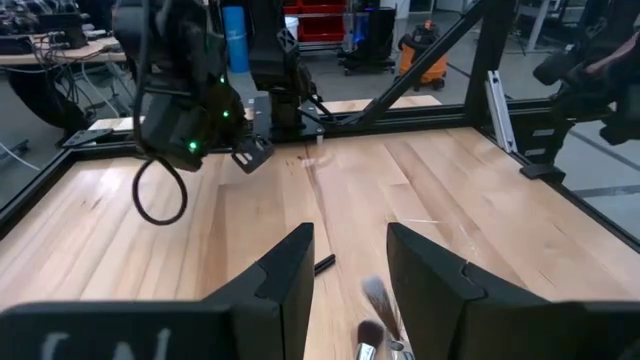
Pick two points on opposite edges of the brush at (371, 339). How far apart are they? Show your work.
Real span ≈ 2.0 cm
Opposite edges: (357, 339), (381, 340)
Span in the image = √((381 - 357)² + (340 - 339)²) = 24 px
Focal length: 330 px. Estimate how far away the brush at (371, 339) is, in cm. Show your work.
Distance from the camera = focal length · real span / span in the image = 330 · 2.0 / 24 = 27.5 cm
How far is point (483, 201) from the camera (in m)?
0.441
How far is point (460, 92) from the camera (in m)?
3.240
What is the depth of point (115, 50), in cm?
156.0
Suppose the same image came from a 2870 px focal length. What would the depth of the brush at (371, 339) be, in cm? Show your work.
Distance from the camera = focal length · real span / span in the image = 2870 · 2.0 / 24 = 239.2 cm
